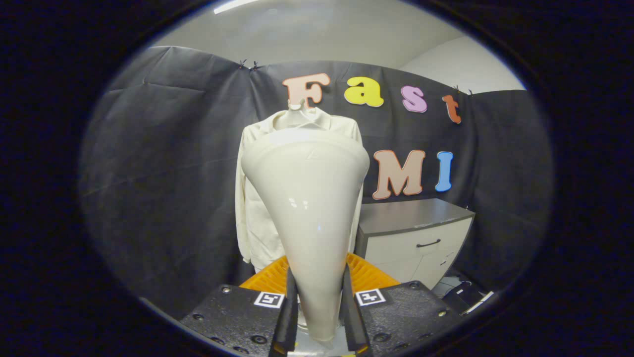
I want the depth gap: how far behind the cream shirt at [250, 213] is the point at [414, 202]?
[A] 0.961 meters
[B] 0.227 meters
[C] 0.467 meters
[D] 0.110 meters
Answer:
[B] 0.227 meters
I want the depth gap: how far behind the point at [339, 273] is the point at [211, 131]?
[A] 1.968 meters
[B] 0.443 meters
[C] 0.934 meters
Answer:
[B] 0.443 meters
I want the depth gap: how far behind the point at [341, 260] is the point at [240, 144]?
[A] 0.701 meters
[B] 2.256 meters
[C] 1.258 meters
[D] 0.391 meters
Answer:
[D] 0.391 meters
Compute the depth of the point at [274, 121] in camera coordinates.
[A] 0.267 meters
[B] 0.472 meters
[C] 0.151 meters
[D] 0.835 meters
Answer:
[B] 0.472 meters
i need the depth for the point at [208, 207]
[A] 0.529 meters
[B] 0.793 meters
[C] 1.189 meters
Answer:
[A] 0.529 meters
